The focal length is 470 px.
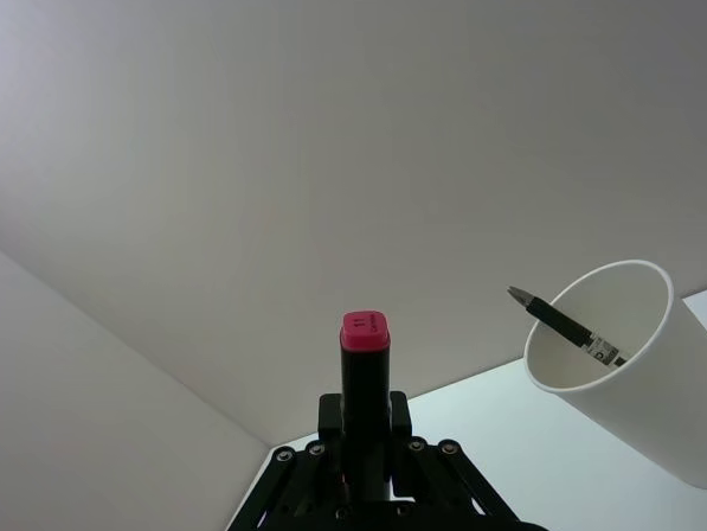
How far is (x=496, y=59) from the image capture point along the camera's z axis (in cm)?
30.9

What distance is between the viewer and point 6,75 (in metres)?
0.501

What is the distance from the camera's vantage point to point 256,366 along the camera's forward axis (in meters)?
0.742

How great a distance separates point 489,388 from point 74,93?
1.748ft

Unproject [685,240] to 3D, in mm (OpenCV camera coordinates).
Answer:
(243, -19, 341)

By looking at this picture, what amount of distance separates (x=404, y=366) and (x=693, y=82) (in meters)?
0.411

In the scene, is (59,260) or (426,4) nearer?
(426,4)

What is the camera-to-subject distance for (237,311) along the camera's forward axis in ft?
2.119

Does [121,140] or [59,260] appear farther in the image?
[59,260]

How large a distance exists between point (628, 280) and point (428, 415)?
0.332 meters

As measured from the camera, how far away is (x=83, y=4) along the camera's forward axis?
1.326 ft

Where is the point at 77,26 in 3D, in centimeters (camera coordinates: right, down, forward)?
(-25.2, -21.8, 42.3)

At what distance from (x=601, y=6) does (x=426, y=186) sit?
0.172 m

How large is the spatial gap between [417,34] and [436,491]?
292 millimetres

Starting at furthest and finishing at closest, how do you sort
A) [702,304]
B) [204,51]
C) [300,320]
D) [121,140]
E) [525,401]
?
[300,320] > [121,140] > [525,401] > [204,51] > [702,304]

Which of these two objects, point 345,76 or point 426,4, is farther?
point 345,76

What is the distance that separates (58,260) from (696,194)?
851 millimetres

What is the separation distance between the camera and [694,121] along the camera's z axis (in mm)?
289

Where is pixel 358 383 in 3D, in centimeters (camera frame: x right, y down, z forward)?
(0.1, 3.6, 14.2)

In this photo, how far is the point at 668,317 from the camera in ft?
0.705

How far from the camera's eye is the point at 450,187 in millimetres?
389

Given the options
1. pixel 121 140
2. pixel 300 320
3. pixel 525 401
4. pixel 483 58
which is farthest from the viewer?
pixel 300 320

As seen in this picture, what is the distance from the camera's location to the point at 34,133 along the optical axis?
0.553 meters
